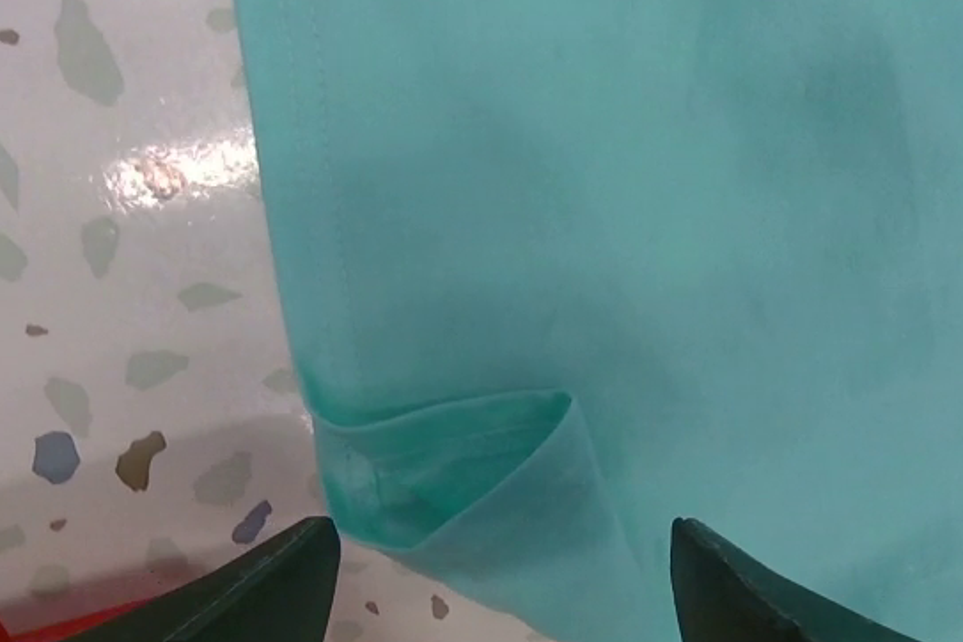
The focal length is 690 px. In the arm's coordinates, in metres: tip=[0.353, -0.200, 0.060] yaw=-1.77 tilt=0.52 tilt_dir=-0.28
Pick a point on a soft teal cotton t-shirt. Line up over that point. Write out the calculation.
Soft teal cotton t-shirt: at (637, 258)
Where the gripper would land: (500, 454)
Offset right in the picture: about 0.035 m
Offset up in the picture: about 0.054 m
Picture right, in the arm's axes = (cos(yaw), sin(yaw)) = (cos(-1.77), sin(-1.77)) = (-0.198, -0.980)
Picture up, in the arm's axes = (-sin(yaw), cos(yaw)) = (0.980, -0.198)
Move = offset right * picture right + offset up * picture up = 0.035 * (-0.198, -0.980) + 0.054 * (0.980, -0.198) = (0.046, -0.045) m
New position = tip + move = (0.353, -0.200) + (0.046, -0.045) = (0.399, -0.245) m
Length of the move = sqrt(0.046^2 + (-0.045)^2) = 0.064 m
Lined up already (within 0.02 m)? 0.064 >= 0.02, so no
